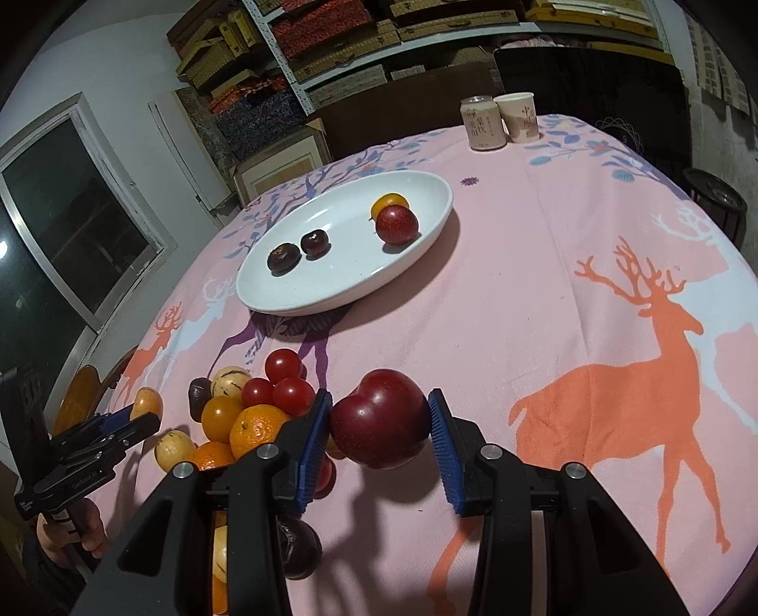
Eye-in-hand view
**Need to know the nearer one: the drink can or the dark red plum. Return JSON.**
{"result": "dark red plum"}

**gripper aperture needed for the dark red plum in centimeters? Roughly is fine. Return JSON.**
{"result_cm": 4}

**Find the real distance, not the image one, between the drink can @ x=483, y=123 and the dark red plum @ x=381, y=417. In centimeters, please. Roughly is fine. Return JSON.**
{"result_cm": 47}

